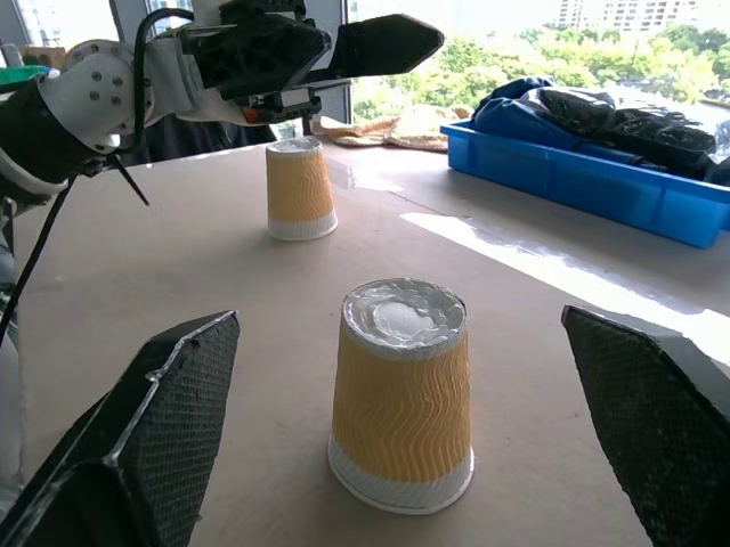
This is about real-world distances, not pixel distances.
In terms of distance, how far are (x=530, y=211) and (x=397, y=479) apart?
366mm

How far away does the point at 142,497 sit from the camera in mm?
60

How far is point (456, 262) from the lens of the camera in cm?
39.4

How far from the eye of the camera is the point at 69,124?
0.903 feet

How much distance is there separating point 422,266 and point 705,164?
0.275 metres

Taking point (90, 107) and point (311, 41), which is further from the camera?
point (90, 107)

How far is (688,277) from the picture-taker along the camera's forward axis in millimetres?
359

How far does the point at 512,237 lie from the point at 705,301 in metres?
0.159

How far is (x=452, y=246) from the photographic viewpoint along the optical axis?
1.378 feet

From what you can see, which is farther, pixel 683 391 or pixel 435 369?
pixel 435 369

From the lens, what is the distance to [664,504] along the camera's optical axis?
6.8cm

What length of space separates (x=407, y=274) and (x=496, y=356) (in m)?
0.118

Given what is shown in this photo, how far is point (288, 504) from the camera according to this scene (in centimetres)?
20.5

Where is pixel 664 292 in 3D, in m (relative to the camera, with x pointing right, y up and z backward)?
(0.230, -0.013, -0.343)

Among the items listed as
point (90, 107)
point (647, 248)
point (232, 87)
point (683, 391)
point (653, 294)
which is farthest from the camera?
point (647, 248)

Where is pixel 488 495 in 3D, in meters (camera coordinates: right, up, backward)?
(0.057, -0.100, -0.205)

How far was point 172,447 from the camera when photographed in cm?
6.8

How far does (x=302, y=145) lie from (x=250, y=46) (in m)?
0.228

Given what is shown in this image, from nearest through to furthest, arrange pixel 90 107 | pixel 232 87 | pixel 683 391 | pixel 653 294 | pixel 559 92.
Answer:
pixel 683 391 < pixel 232 87 < pixel 90 107 < pixel 653 294 < pixel 559 92

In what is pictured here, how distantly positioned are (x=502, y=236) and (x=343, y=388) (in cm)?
28.9

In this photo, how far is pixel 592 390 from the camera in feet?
0.295

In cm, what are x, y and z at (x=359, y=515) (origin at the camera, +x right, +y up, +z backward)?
(-0.1, -10.6, -19.9)
